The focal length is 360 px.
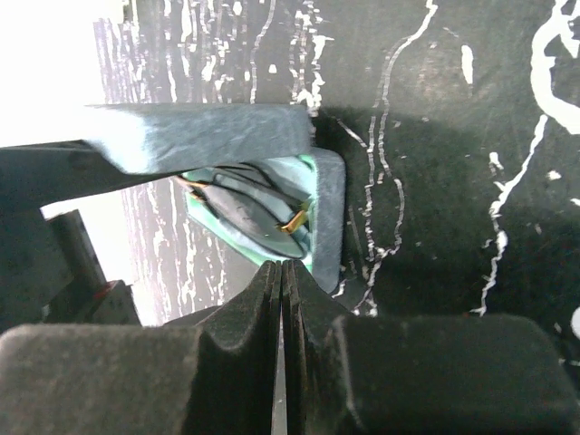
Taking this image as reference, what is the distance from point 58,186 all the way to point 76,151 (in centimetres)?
1.5

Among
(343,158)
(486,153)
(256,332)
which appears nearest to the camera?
(256,332)

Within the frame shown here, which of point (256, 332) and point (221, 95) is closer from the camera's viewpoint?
point (256, 332)

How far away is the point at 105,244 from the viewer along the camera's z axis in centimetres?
71.0

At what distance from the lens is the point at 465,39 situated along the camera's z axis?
98mm

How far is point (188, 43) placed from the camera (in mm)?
258

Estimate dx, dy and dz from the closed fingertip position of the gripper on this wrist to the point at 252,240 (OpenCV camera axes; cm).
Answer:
(-1.3, -0.6, 4.6)

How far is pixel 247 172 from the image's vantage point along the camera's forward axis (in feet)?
0.595

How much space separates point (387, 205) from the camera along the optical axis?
13.2 cm

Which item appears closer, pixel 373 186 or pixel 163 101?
pixel 373 186

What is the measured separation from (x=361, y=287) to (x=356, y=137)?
6.3cm

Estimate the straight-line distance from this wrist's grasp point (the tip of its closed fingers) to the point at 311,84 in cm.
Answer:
7.8

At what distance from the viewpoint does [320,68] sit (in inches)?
5.86

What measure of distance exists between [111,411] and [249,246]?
6.81 inches

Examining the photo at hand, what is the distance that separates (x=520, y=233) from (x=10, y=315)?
0.528ft

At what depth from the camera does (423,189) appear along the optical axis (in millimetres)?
118

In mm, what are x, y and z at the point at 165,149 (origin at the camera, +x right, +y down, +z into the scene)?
(-36, -21, 103)

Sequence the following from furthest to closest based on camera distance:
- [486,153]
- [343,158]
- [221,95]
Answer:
[221,95] > [343,158] > [486,153]

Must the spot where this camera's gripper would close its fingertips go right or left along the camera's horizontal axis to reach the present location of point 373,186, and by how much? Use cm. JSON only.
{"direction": "right", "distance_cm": 4.0}

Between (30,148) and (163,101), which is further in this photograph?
(163,101)

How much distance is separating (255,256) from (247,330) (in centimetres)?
12.9

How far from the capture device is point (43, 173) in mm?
126

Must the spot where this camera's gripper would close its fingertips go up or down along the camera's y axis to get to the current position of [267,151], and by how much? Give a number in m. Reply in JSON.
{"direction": "up", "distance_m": 0.041}

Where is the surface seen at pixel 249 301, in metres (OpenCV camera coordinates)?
(-0.011, 0.022, 0.097)

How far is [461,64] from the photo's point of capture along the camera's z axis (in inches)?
3.96

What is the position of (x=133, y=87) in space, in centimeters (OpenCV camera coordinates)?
(-18.5, -15.7, 41.6)

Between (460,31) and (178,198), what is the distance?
0.300 m
